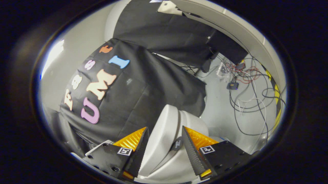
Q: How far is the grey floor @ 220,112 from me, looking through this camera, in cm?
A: 52.5 centimeters
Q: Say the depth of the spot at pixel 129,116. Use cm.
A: 70.4 centimeters
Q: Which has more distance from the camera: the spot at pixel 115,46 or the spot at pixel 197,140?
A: the spot at pixel 115,46
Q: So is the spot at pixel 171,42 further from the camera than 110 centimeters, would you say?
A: no
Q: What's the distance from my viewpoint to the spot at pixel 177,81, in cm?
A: 87.8 centimeters
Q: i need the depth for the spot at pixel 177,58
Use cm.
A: 98.0 centimeters
